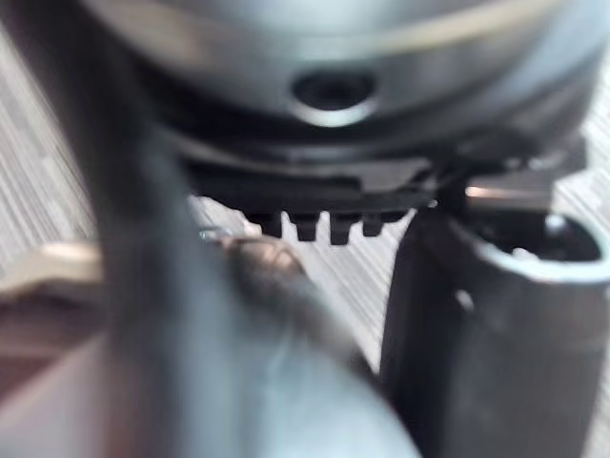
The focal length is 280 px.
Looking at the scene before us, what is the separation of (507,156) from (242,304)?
91 mm

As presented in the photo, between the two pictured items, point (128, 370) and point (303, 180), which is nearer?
point (303, 180)

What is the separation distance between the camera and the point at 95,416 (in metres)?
0.09

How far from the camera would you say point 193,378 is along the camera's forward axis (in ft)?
0.28

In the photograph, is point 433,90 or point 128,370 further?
point 128,370

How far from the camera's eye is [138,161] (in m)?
0.06

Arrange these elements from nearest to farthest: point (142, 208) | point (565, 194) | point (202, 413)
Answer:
1. point (142, 208)
2. point (202, 413)
3. point (565, 194)

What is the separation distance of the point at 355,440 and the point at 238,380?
37 mm

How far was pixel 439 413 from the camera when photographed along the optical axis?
2.15 inches

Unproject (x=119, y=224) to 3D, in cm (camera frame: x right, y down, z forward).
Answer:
(-4.2, -0.4, 6.0)

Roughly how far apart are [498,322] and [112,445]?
0.11m

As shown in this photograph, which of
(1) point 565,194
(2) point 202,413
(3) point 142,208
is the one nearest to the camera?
(3) point 142,208

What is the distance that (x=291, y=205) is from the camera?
6.0 cm

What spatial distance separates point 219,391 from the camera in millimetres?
85

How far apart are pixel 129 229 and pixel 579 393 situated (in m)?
0.10

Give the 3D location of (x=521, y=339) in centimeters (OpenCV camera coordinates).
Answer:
(3.5, 1.6, 4.9)

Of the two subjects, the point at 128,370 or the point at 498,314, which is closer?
the point at 498,314

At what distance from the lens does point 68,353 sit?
0.11m

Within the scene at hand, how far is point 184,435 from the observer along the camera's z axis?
0.260 feet

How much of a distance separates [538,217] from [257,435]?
8.3 centimetres

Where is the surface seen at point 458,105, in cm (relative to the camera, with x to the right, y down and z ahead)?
(2.3, -2.3, 4.6)

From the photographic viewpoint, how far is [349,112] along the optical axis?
45mm

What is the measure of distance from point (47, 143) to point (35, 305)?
2.255 ft
